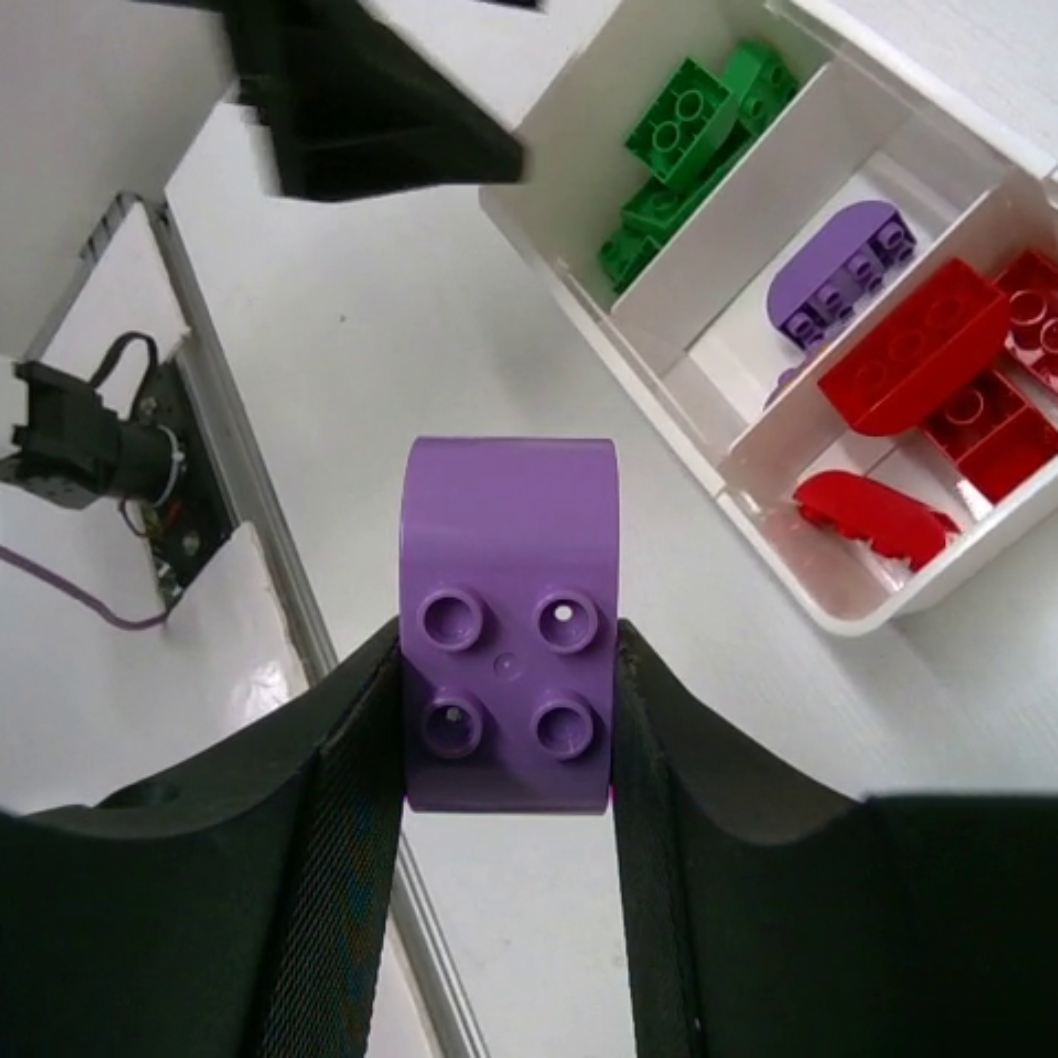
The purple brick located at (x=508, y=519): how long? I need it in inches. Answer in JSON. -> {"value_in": 2}
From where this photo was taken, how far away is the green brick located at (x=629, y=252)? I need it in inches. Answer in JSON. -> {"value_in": 17}
